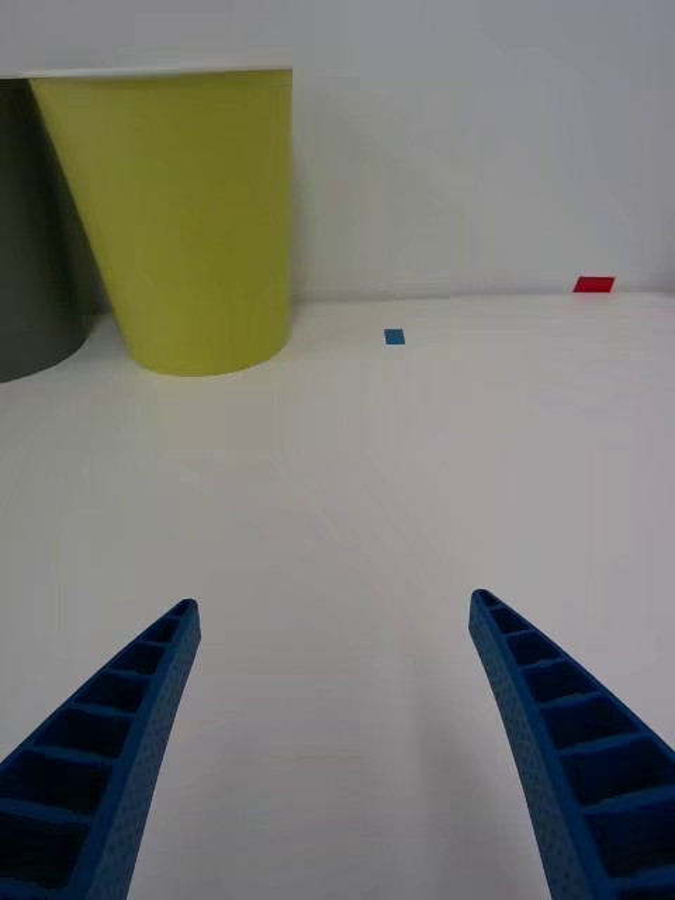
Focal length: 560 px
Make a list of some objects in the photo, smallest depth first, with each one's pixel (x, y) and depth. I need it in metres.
yellow cup: [180, 184], 0.393 m
dark gray cup: [44, 318], 0.499 m
blue square sticker: [393, 336], 0.555 m
red tape piece: [594, 284], 0.637 m

